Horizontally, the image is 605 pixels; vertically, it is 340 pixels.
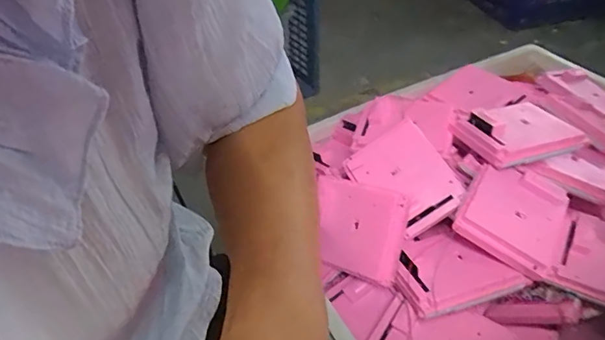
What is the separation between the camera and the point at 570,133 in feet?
2.225

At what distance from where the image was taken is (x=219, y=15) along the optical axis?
0.231 m

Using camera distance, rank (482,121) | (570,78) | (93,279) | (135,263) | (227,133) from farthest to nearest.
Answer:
(570,78) → (482,121) → (227,133) → (135,263) → (93,279)

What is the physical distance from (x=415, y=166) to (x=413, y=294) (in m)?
0.189

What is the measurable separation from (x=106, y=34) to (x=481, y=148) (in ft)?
1.961

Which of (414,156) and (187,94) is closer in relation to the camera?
(187,94)

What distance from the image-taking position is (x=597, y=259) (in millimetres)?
602

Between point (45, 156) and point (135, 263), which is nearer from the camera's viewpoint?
point (45, 156)

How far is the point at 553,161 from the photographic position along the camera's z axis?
0.698m

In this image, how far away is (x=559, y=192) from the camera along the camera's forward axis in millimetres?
652

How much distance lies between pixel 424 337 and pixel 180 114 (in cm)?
49.1

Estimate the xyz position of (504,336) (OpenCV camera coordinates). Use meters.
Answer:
(0.259, 0.214, 0.583)

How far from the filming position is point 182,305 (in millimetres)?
351

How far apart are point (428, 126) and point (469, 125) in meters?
0.078

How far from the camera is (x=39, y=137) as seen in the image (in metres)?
0.179

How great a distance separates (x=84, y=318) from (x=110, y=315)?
1.4 centimetres

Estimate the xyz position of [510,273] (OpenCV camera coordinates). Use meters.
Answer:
(0.275, 0.137, 0.600)

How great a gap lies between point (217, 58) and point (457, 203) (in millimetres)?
486

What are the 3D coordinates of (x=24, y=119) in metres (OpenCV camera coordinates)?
(-0.105, -0.019, 0.172)

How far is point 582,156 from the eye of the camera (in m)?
0.736

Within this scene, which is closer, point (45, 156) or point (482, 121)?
point (45, 156)

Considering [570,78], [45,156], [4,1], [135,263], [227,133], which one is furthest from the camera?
[570,78]

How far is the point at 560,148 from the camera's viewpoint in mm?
668
